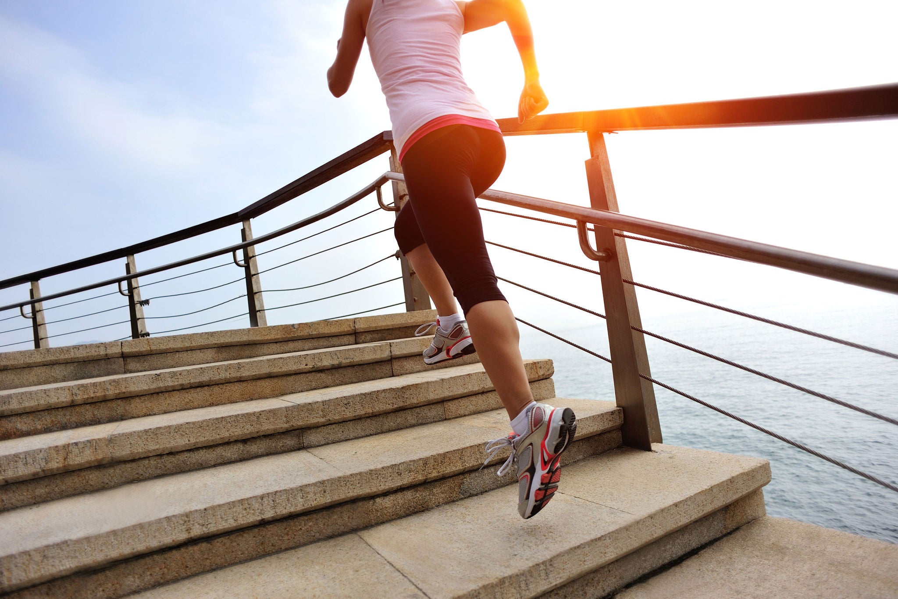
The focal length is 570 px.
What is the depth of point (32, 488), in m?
1.41
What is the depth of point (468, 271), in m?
1.23
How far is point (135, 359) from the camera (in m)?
2.37
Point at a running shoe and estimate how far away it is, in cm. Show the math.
Pixel: (537, 455)
Edges: (518, 513), (552, 407)
Span in pixels = √((552 - 518)² + (513 - 407)²) = 111 px
Real span ≈ 22.8 cm
Distance = focal length · real span / span in pixels = 570 · 22.8 / 111 = 117.1 cm
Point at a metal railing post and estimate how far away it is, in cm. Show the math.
Pixel: (621, 312)
Edges: (592, 131), (646, 449)
Span in pixels = √((646 - 592)² + (449 - 131)²) = 323 px
Real span ≈ 99.9 cm
Distance = focal length · real span / span in pixels = 570 · 99.9 / 323 = 176.3 cm
